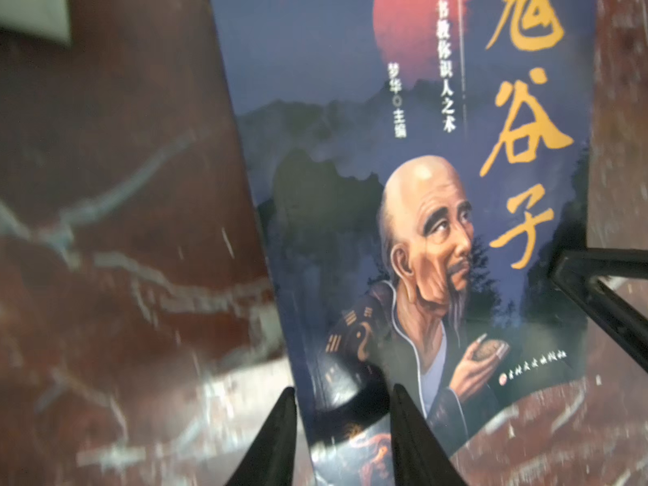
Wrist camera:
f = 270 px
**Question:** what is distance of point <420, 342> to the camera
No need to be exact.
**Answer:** 10 centimeters

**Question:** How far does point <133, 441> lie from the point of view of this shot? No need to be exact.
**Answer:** 10 centimeters

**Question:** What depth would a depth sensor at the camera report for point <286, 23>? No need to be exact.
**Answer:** 8 centimeters

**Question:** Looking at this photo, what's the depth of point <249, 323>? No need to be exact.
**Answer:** 11 centimeters

